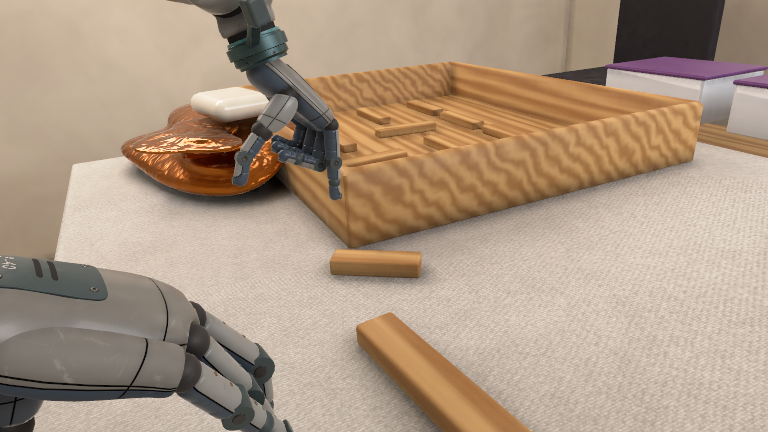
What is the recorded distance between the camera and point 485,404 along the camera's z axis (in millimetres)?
478

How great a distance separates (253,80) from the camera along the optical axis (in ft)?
1.844

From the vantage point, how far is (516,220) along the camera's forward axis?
91.3 centimetres

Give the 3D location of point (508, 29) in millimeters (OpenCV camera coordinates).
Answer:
(781, -1169, 3313)

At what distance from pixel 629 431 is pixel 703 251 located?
1.368 ft

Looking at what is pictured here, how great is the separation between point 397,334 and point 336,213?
12.66 inches

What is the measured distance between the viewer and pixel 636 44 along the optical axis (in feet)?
8.177

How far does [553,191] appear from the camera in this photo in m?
0.996

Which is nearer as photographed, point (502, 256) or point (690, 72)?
point (502, 256)

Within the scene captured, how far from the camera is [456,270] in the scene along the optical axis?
76.2 cm

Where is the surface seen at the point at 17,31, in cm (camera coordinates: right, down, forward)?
(-154.8, -77.9, 223.3)

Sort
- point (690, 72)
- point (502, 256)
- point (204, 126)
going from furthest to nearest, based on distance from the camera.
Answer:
point (690, 72) > point (204, 126) > point (502, 256)

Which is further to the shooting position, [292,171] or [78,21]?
[78,21]

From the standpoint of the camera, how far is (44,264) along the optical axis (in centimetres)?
20.2

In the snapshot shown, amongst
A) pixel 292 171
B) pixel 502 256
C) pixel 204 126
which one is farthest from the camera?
pixel 204 126

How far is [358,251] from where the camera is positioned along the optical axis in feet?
2.552

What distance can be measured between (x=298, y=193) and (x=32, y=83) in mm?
1943

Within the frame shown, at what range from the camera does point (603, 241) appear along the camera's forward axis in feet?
2.705

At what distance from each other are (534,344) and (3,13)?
8.410 ft

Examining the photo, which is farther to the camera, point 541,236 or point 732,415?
point 541,236

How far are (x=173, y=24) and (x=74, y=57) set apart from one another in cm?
45.4

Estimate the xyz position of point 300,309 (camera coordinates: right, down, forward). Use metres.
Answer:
(-0.109, 0.122, 0.688)

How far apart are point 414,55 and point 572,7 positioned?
1189mm
